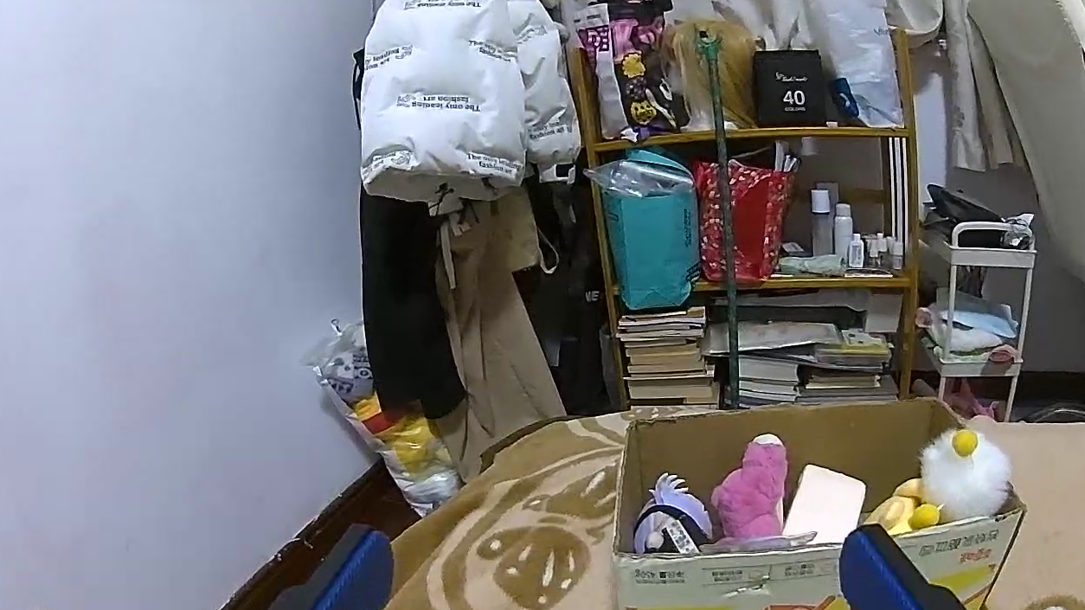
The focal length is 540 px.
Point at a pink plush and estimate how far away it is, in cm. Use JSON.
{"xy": [747, 504], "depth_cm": 33.6}
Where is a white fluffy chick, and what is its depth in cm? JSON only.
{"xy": [963, 468], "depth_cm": 26.3}
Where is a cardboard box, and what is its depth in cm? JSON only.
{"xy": [718, 609], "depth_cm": 27.5}
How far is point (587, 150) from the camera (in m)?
1.059
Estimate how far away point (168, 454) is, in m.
0.729
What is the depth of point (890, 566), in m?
0.086
